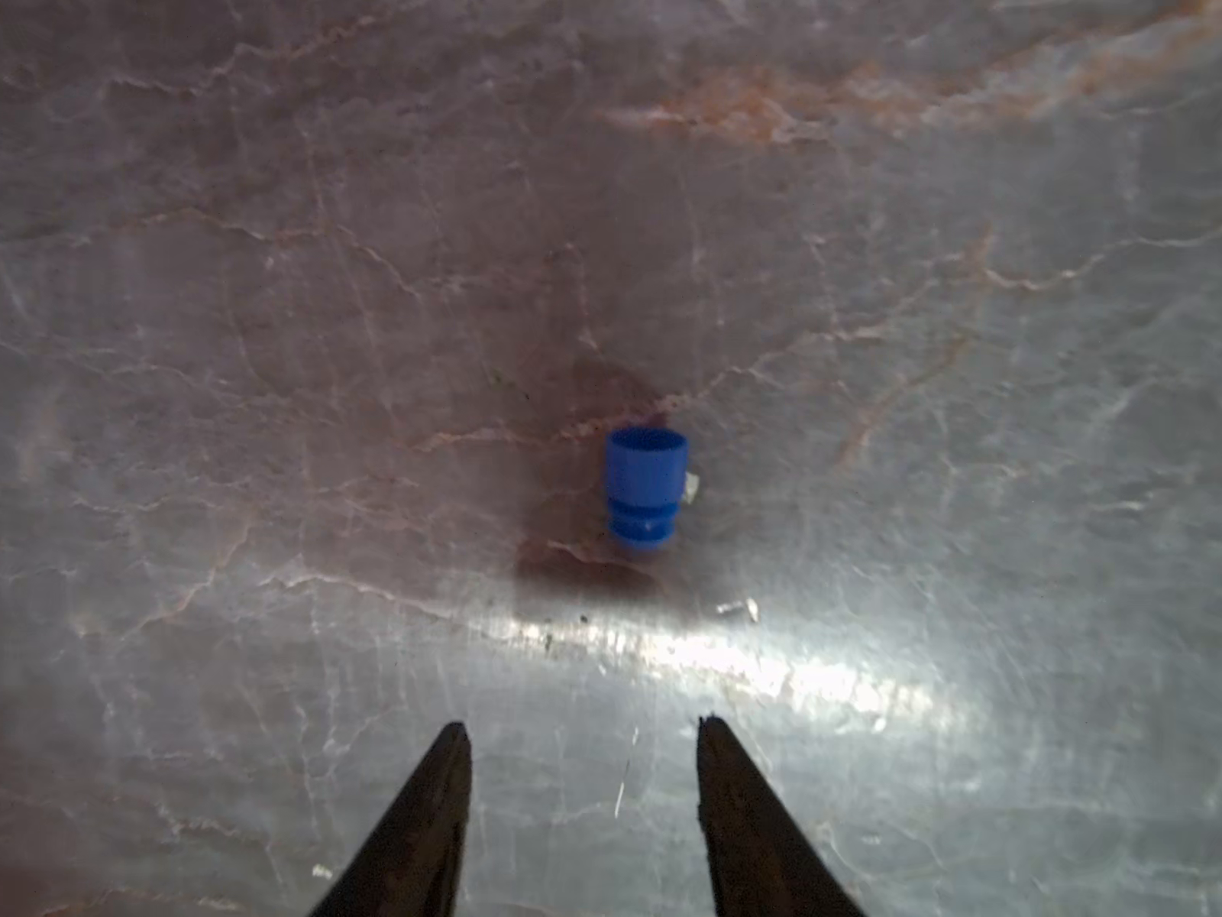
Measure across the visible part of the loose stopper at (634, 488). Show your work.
Physical span ~ 1.5 cm
Opposite edges: (605, 488), (685, 488)
Span in pixels = 685 - 605 = 80 px
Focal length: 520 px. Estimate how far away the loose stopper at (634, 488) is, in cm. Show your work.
Depth = focal length * physical span / span in pixels = 520 * 1.5 / 80 = 9.8 cm
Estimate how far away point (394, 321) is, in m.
0.105
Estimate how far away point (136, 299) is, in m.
0.109
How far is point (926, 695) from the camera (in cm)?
11.3
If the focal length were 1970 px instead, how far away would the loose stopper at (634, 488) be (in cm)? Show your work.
Depth = focal length * physical span / span in pixels = 1970 * 1.5 / 80 = 36.9 cm
